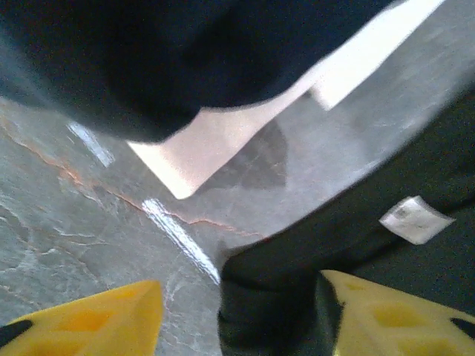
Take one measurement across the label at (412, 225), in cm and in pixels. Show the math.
Physical span ≈ 1.9 cm
Edge pixels: (404, 238), (427, 204)
Span in pixels = √((427 − 404)² + (238 − 204)²) = 41 px
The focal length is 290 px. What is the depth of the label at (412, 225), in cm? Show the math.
Depth = focal length × physical span / span in pixels = 290 × 1.9 / 41 = 13.4 cm
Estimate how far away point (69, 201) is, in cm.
12.7
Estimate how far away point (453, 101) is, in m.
0.125
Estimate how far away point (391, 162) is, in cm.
13.2
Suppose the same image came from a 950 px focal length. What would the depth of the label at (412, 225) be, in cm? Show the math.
Depth = focal length × physical span / span in pixels = 950 × 1.9 / 41 = 44.0 cm
